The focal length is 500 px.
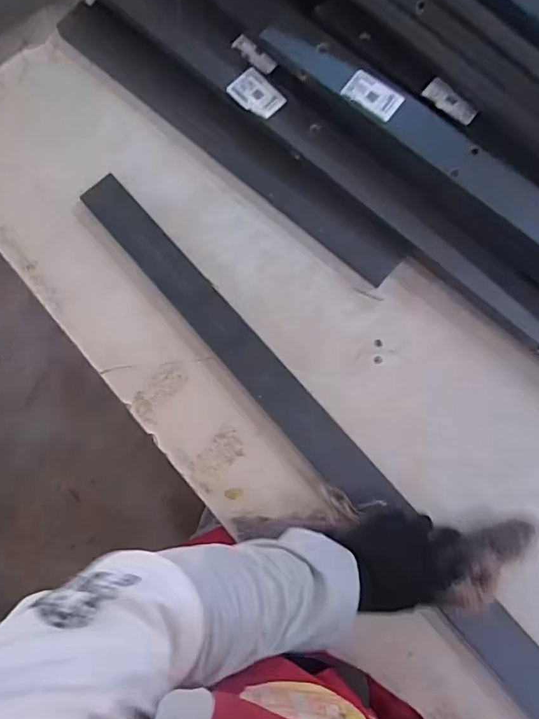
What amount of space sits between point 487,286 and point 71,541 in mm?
1123

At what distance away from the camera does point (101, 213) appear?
1.918 feet

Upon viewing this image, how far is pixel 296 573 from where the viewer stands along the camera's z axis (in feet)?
1.281

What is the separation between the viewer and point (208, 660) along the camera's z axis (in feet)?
1.018

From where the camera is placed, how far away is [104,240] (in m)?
0.588

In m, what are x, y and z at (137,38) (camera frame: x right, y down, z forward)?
(-0.164, -0.394, 0.620)

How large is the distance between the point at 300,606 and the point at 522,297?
389 mm

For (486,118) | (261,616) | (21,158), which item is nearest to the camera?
(261,616)

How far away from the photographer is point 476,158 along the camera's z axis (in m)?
0.540

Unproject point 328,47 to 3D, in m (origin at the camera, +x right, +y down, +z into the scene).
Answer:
(0.062, -0.338, 0.562)

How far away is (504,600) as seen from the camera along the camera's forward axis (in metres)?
0.510

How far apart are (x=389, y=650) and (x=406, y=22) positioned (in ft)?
2.153

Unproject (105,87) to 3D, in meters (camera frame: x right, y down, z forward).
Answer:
(-0.208, -0.341, 0.626)

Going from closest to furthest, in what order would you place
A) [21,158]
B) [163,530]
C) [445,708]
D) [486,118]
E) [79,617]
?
1. [79,617]
2. [445,708]
3. [486,118]
4. [21,158]
5. [163,530]

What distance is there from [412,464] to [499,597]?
15.3 centimetres

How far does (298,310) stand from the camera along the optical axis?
57.6 cm

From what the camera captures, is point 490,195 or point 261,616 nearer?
point 261,616

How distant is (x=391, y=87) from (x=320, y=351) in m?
0.287

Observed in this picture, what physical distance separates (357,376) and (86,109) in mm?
473

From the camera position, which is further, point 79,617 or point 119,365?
point 119,365

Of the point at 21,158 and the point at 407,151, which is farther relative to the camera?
the point at 21,158

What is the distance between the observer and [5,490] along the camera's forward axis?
4.322 feet

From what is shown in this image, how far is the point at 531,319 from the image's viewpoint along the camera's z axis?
0.547 metres
